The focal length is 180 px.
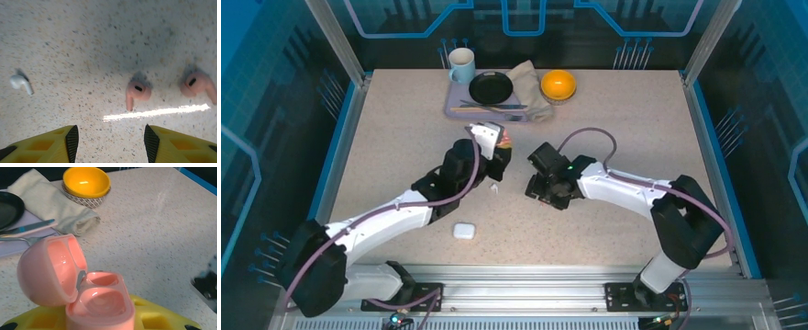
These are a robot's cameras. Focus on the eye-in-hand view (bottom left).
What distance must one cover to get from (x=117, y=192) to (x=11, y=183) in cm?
30.5

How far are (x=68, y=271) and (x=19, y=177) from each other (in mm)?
502

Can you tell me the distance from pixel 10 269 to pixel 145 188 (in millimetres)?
457

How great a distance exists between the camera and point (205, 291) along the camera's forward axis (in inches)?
7.06

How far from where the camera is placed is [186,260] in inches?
15.57

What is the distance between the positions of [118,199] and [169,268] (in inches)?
9.70

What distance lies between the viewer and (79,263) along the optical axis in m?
0.09

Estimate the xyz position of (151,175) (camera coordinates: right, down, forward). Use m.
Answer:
(0.157, -0.266, 0.636)

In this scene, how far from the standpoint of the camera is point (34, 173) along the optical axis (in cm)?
44.2

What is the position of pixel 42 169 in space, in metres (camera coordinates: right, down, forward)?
(-0.190, -0.226, 0.484)

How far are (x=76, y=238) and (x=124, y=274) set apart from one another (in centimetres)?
13.2

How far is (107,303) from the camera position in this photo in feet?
0.20

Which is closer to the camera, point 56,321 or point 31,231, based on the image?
point 56,321

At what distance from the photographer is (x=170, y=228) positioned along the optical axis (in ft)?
1.50

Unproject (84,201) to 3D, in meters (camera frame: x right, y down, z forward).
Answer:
(-0.053, -0.107, 0.389)

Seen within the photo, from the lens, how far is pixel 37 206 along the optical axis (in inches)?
15.87

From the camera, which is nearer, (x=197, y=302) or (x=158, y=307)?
(x=158, y=307)

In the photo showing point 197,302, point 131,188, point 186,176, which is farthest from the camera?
point 186,176

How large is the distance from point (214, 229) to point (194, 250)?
0.12 metres

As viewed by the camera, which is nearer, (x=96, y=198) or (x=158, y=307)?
(x=158, y=307)

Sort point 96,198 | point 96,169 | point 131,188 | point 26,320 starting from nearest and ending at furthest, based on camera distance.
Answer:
point 26,320, point 96,198, point 96,169, point 131,188

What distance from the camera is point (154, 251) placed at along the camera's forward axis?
1.307 ft

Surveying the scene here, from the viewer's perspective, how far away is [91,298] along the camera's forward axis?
0.207 ft
